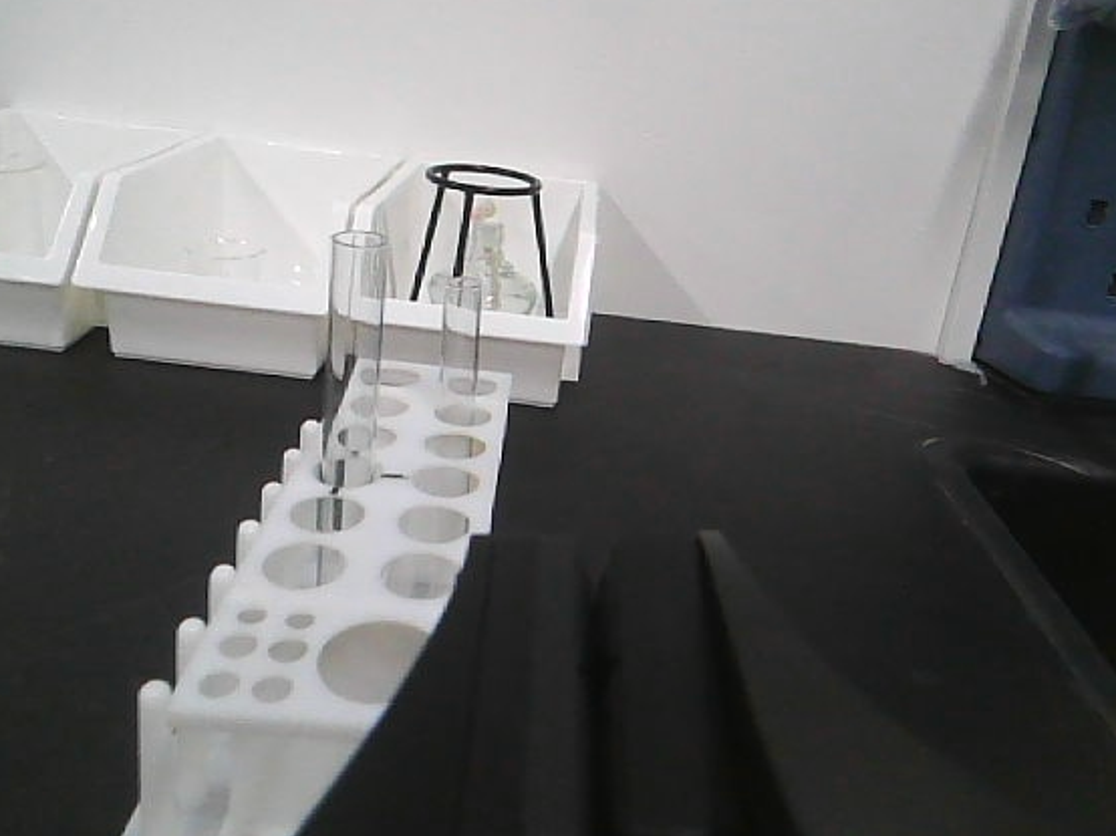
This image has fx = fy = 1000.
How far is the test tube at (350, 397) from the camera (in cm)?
33.6
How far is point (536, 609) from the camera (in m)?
0.094
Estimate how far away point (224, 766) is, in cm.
25.9
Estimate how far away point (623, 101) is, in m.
0.793
